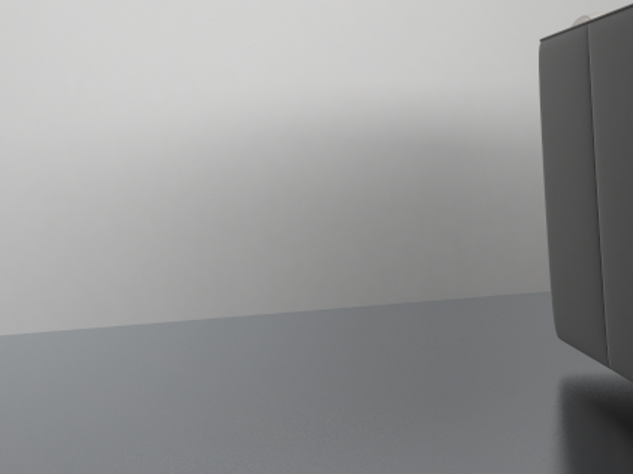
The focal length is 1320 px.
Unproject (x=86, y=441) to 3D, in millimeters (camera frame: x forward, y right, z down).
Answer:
(2120, -362, 317)

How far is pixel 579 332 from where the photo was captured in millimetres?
2584

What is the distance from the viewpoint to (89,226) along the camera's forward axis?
136 inches

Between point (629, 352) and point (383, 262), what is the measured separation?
165 cm

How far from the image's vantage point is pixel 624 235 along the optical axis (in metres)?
2.22

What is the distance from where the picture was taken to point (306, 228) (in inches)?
148

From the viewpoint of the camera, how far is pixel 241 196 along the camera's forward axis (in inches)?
144

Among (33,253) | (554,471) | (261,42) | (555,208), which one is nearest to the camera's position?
(554,471)

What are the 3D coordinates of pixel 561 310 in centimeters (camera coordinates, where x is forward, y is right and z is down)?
(271, 48, 14)

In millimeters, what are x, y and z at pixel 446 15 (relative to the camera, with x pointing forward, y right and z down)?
(3942, 392, -660)

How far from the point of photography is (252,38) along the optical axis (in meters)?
3.65

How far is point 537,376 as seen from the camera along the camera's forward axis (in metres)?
2.66

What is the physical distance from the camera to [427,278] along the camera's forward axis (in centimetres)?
394

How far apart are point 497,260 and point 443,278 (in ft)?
0.64

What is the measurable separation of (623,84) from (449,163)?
1.81 metres

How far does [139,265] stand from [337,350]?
0.74m

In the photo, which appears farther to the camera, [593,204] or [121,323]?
[121,323]

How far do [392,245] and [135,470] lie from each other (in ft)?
6.67

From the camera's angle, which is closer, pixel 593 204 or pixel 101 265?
pixel 593 204

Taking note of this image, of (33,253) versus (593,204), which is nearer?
(593,204)

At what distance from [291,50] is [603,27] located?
1.56 metres

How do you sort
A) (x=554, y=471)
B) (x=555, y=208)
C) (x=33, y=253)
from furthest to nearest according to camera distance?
1. (x=33, y=253)
2. (x=555, y=208)
3. (x=554, y=471)

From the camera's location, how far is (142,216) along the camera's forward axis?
3528mm
